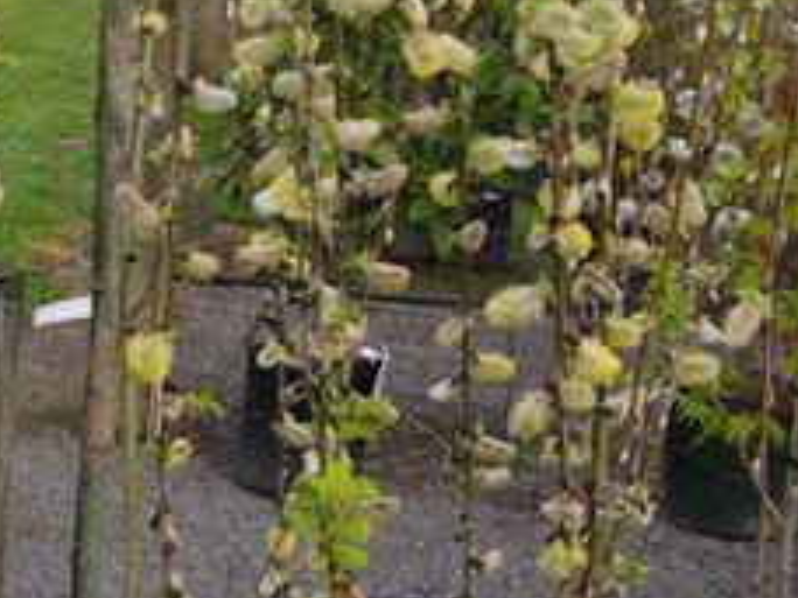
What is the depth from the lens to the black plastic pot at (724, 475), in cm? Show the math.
Edges: (662, 453), (780, 497)
True size across the line of sight ≈ 25.7 cm
Size in the image = sqrt((780 - 662)^2 + (497 - 453)^2) = 126 px
Focal length ≈ 1920 px
Distance from the camera = focal length * true size / size in the image = 1920 * 25.7 / 126 = 391.6 cm
